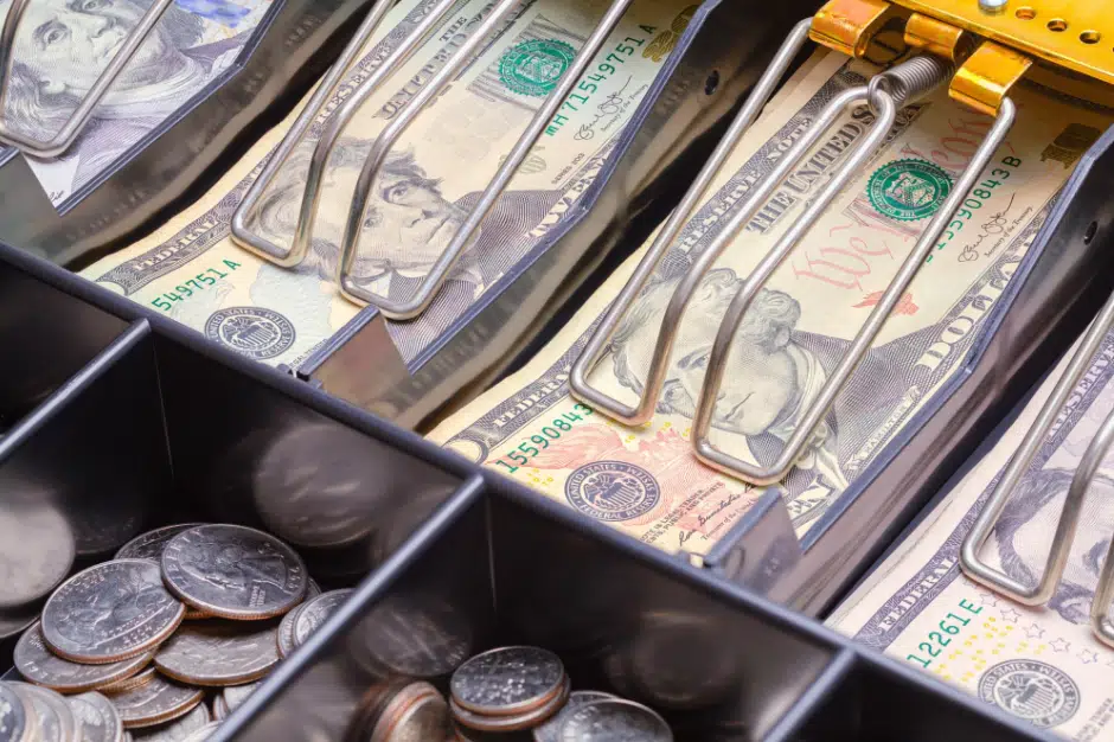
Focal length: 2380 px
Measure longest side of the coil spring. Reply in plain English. At full length, the coil spring measures close to 0.7 in.
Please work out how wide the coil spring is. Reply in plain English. The physical width of the coil spring comes out to 0.3 in.
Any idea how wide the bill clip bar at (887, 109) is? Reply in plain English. A grasp on the bill clip bar at (887, 109) requires a jaw opening of about 1.7 in.
